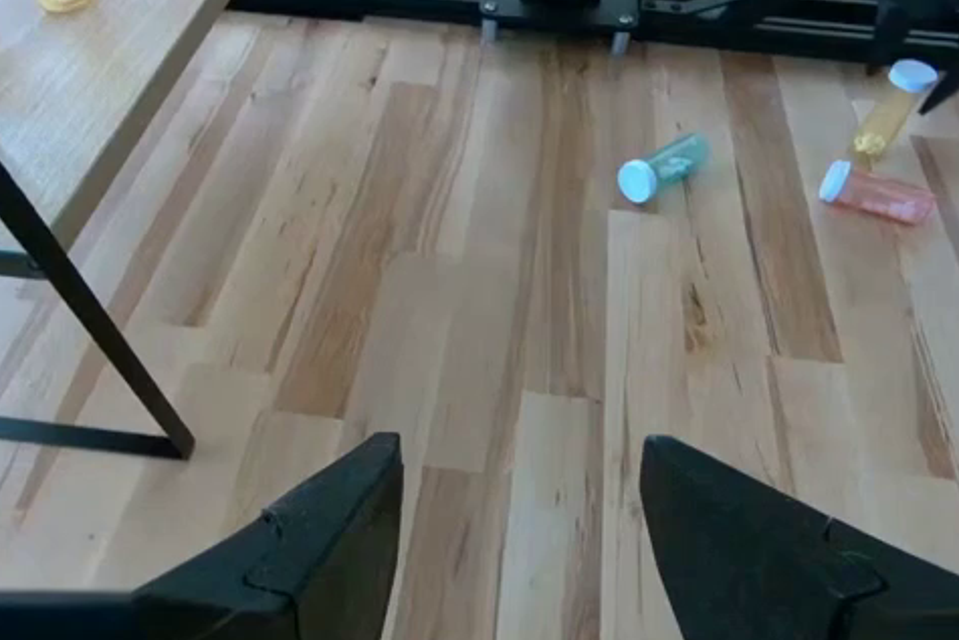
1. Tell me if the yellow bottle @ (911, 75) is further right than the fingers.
yes
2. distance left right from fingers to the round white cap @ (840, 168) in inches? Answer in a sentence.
With respect to the gripper tips, the lateral displacement of the round white cap @ (840, 168) is 8.7 inches to the right.
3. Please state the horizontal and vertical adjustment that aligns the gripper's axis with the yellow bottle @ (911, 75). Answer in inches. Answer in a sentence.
The in-plane displacement from the gripper axis to the yellow bottle @ (911, 75) amounts to 10.3 inches to the right and 3.1 inches up.
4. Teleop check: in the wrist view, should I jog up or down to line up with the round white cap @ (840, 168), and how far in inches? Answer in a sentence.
The up/down move of the end effector in its own frame that lines it up with the round white cap @ (840, 168) is 1.0 inches up.
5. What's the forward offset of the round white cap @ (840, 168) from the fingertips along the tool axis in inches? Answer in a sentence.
Along the tool axis, the round white cap @ (840, 168) sits beyond the tool tip by 13.1 inches.
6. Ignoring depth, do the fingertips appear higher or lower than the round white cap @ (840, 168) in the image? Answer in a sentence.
The fingertips are lower in the image.
